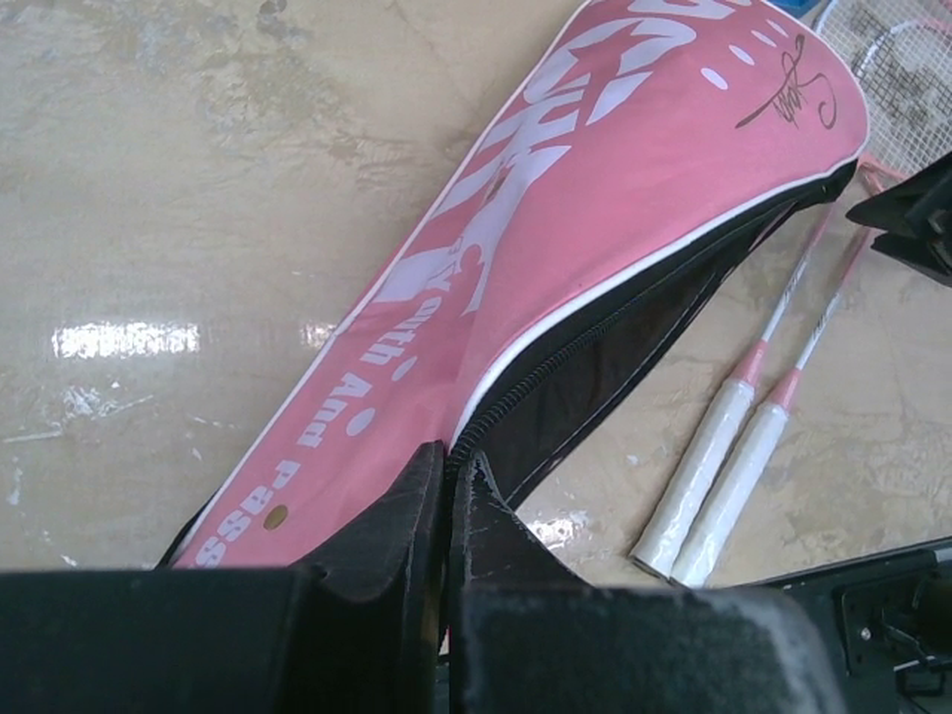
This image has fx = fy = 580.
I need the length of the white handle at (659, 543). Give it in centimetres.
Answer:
16.3 cm
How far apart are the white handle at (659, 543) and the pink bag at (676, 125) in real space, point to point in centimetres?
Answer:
28.9 cm
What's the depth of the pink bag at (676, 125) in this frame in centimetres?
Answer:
23.8 cm
